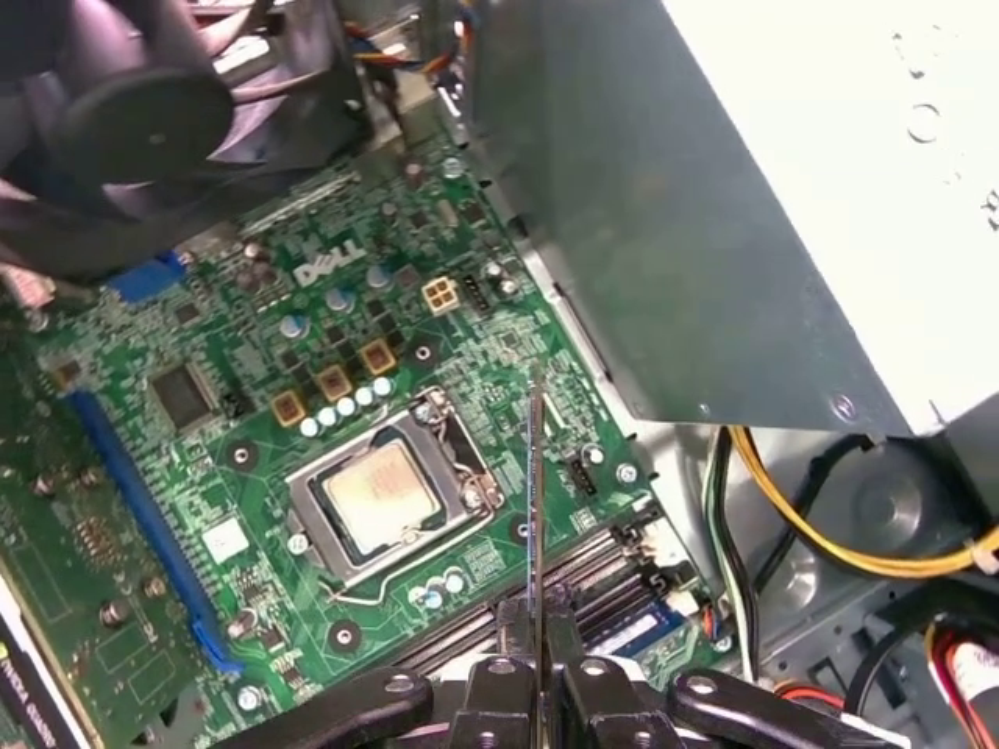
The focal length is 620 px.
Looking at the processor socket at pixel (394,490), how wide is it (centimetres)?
4.6 centimetres
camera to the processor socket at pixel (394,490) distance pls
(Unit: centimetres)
22.1 centimetres
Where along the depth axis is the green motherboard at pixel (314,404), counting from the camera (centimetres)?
22.6 centimetres
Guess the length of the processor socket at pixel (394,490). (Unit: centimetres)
6.6 centimetres
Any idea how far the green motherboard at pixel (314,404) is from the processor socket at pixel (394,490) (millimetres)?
43 millimetres
